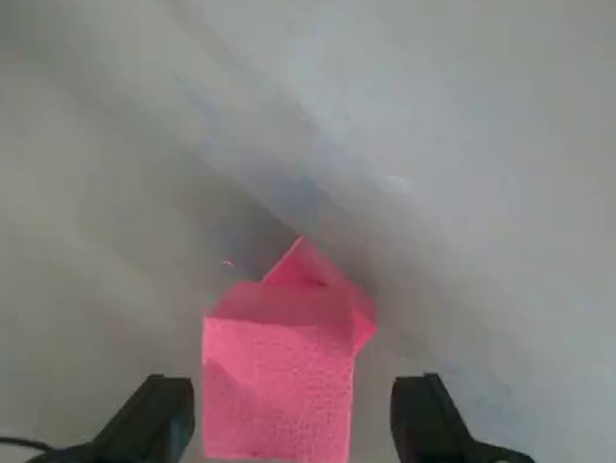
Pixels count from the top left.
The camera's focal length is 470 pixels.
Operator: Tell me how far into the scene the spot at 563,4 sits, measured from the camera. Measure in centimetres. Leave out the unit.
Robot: 26.7
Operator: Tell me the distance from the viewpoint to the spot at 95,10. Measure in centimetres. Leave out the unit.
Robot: 28.6
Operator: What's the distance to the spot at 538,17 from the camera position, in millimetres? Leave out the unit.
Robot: 269
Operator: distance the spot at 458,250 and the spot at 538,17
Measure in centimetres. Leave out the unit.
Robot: 14.5
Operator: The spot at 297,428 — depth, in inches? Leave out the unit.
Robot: 7.1
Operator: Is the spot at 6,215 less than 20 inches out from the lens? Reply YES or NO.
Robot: YES
